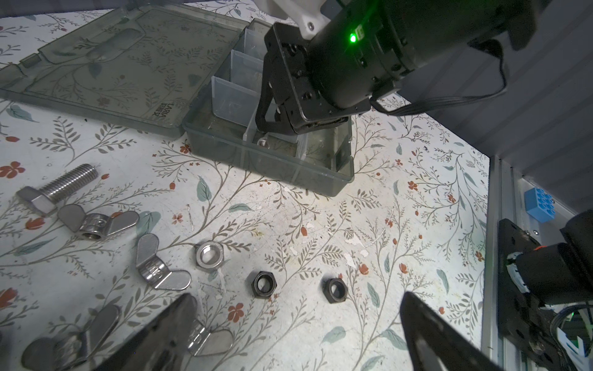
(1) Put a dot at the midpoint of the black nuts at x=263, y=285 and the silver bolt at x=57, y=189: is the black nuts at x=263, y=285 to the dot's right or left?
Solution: Right.
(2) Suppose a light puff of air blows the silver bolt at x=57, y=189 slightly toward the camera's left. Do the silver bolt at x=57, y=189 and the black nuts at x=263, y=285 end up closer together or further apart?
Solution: Further apart.
